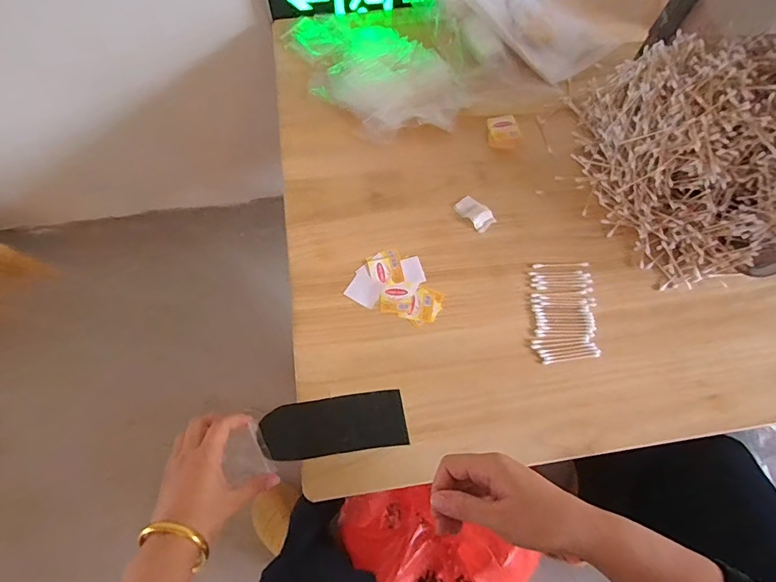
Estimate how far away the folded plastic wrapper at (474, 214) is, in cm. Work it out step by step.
Edge pixels: (459, 199), (490, 226)
Actual size ≈ 5.7 cm
Size in the image = √((490 - 459)² + (226 - 199)²) = 41 px
Focal length ≈ 440 px
Distance from the camera = focal length × actual size / size in the image = 440 × 5.7 / 41 = 61.2 cm
